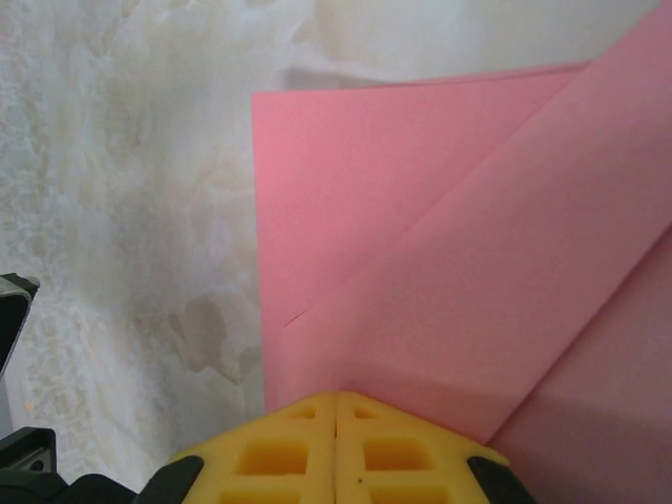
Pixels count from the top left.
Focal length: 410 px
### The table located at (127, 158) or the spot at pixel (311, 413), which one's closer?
spot at pixel (311, 413)

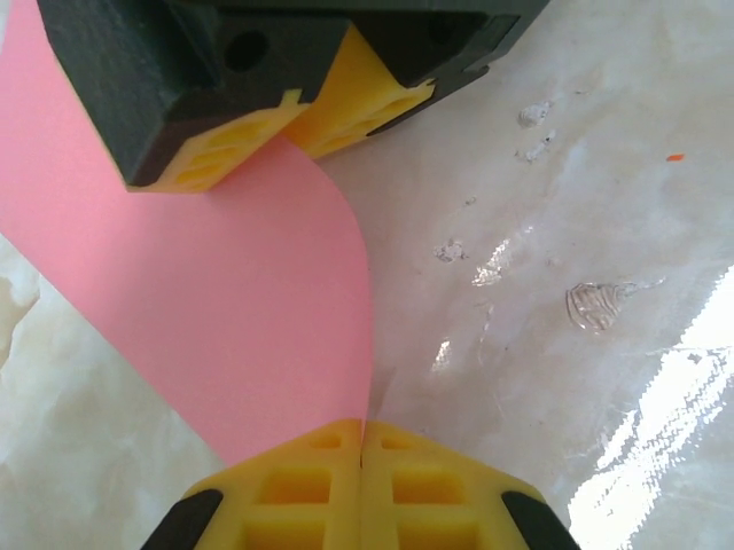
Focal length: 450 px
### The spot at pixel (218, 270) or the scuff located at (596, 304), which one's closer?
scuff located at (596, 304)

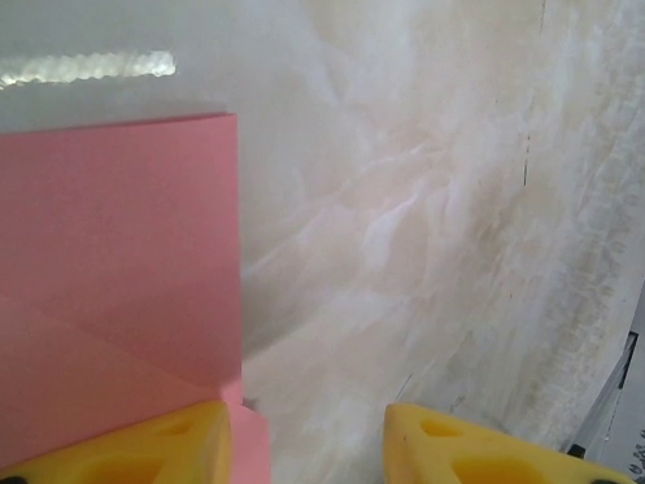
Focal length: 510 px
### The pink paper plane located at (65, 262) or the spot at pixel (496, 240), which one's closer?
pink paper plane located at (65, 262)

